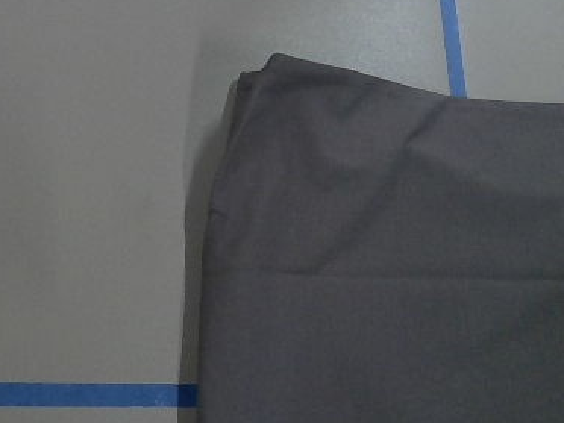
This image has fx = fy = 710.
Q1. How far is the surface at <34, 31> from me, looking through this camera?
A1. 0.342 meters.

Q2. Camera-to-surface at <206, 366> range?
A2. 0.323 meters.

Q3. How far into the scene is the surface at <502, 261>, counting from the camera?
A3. 0.385 meters.

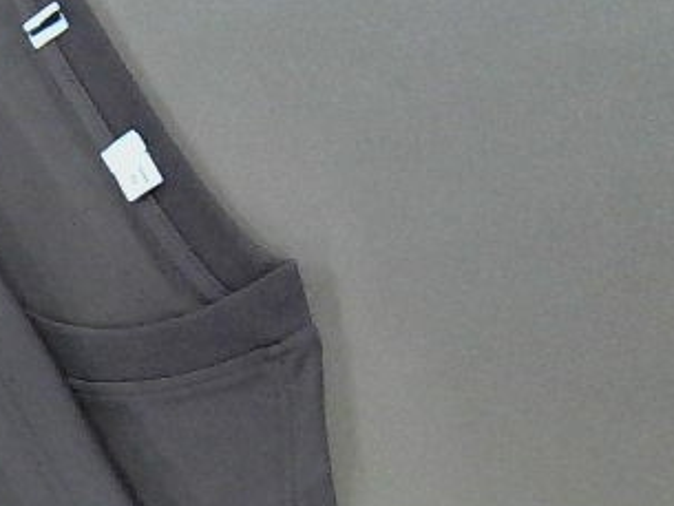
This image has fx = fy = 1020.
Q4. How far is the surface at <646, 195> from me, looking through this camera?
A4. 0.270 meters.

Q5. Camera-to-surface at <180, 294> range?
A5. 0.301 meters.

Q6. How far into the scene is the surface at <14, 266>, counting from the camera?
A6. 0.317 meters.

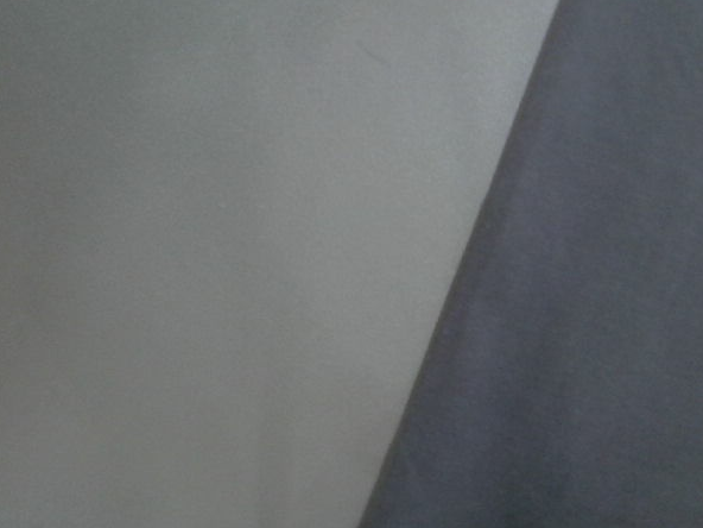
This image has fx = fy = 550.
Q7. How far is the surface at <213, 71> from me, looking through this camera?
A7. 0.156 meters.

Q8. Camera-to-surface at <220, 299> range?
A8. 0.153 meters.

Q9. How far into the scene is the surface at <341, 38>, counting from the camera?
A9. 0.157 meters.

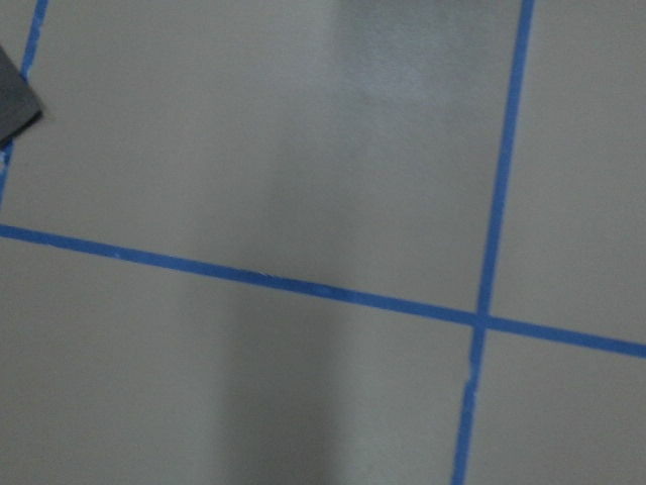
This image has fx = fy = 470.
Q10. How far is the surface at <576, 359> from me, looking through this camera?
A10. 0.348 meters.

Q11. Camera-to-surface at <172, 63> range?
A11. 0.385 meters.

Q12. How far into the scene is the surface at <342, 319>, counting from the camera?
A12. 0.362 meters.

